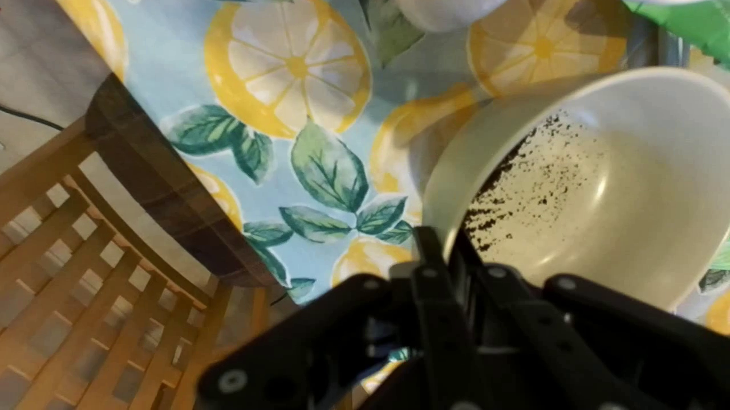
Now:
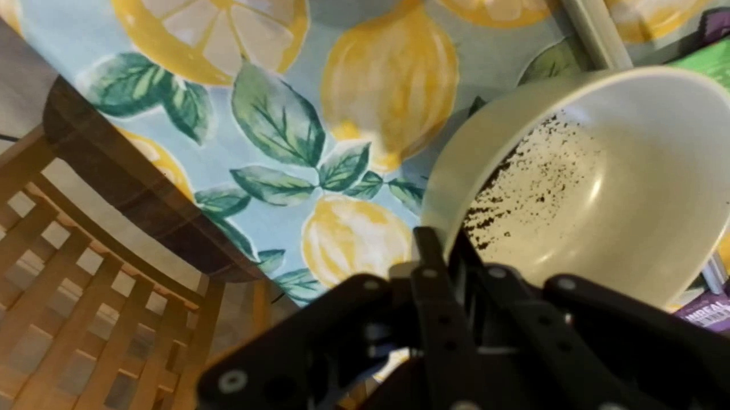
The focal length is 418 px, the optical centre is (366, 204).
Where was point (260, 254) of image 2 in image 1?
[292, 281]
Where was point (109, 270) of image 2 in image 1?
[128, 264]
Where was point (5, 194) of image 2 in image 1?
[45, 185]
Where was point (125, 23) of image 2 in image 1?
[213, 81]
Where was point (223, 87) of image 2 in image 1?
[286, 140]
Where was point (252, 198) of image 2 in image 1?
[294, 233]
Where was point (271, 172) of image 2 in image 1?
[315, 213]
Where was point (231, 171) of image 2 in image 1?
[280, 208]
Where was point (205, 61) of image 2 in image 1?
[275, 117]
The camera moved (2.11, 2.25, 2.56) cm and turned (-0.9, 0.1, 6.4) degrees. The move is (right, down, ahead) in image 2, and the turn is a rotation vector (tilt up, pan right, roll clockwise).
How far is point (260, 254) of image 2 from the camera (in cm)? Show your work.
In image 1: (292, 281)
Lens distortion: small
Without the rotation = (292, 281) rotated by (0.9, -0.1, -6.4) degrees = (300, 282)
Shift in x = 300 - 260 = 40 px
Pixels from centre = 300 - 366 = -66 px
Depth = (focal length * move right - pixels from centre * move ahead) / shift = (418 * 2.11 - (-66) * 2.56) / 40 = (881.98 - (-168.96)) / 40 = 1050.94 / 40 = 26.3 cm
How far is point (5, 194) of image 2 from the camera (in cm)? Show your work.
In image 1: (45, 185)
Lens distortion: small
Without the rotation = (45, 185) rotated by (0.9, -0.1, -6.4) degrees = (43, 214)
Shift in x = 43 - 5 = 38 px
Pixels from centre = 43 - 366 = -323 px
Depth = (focal length * move right - pixels from centre * move ahead) / shift = (418 * 2.11 - (-323) * 2.56) / 38 = (881.98 - (-826.88)) / 38 = 1708.86 / 38 = 45.0 cm
